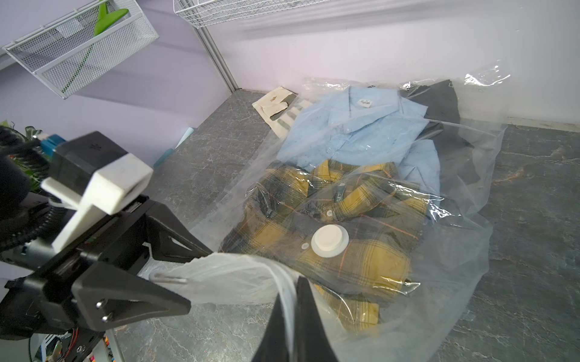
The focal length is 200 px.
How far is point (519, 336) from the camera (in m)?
0.230
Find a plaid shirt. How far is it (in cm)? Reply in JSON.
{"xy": [357, 198], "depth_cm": 33.8}
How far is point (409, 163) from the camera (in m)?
0.343
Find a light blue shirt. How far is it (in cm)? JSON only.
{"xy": [363, 126], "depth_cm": 42.0}
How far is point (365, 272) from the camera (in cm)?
27.8
